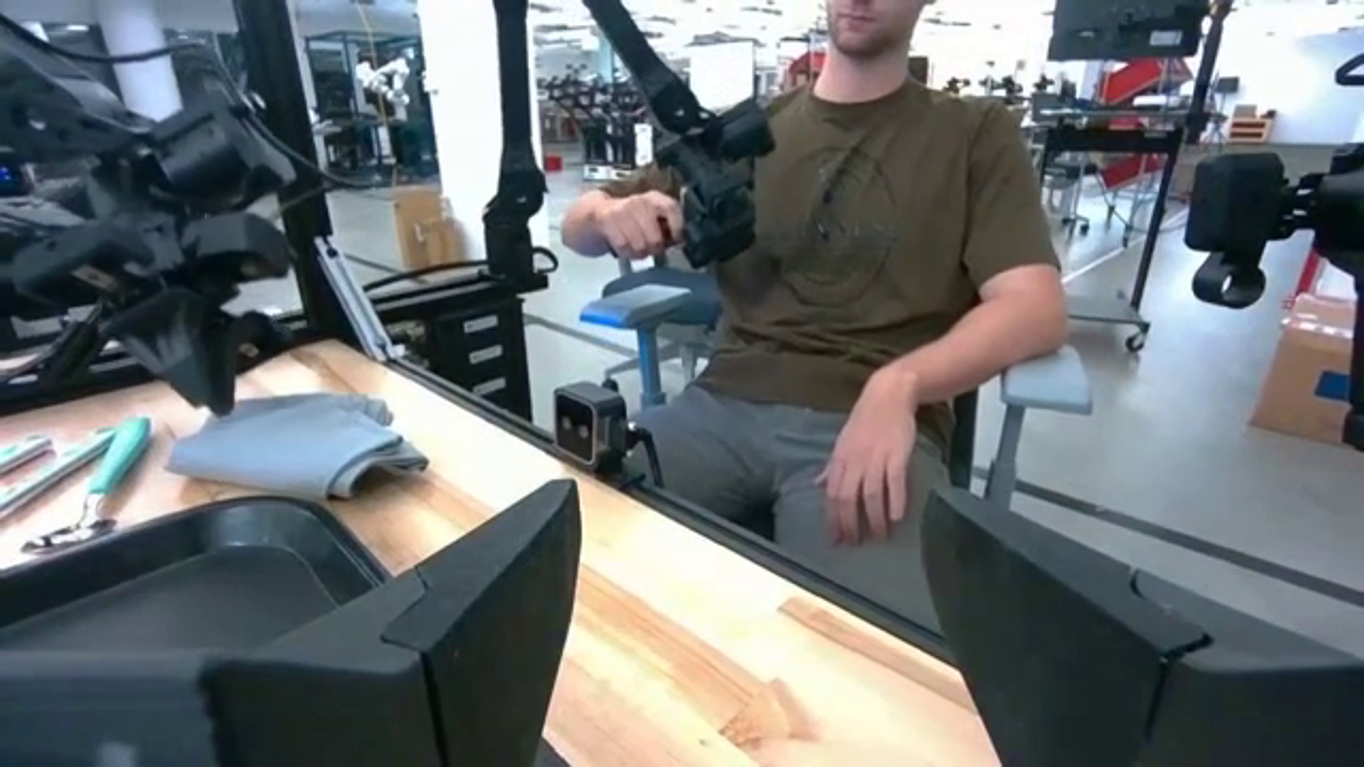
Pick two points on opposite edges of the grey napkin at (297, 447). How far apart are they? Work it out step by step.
Physical size ≈ 16.2 cm
Opposite edges: (175, 447), (414, 447)
Apparent size = 414 - 175 = 239 px
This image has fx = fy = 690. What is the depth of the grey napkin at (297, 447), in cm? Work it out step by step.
Depth = focal length · physical size / apparent size = 690 · 16.2 / 239 = 46.8 cm
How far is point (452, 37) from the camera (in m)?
3.82
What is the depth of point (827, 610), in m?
0.34
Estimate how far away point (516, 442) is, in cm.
52.1
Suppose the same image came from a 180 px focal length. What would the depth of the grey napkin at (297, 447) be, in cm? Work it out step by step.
Depth = focal length · physical size / apparent size = 180 · 16.2 / 239 = 12.2 cm
